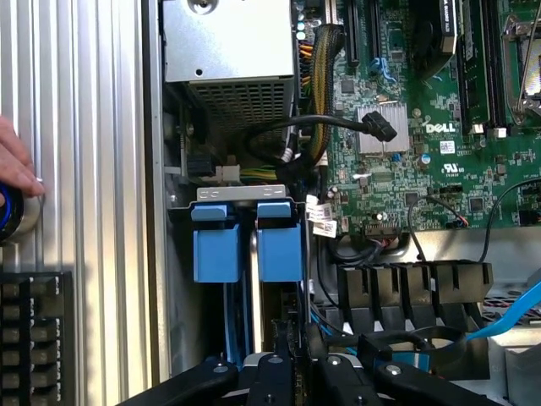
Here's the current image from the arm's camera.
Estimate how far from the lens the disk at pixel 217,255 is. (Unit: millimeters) Its depth is about 166 mm.
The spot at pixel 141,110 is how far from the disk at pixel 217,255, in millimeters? I'd say 235 mm.
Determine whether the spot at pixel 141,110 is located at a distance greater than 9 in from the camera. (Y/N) Y.
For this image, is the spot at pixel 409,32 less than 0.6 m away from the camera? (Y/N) Y.
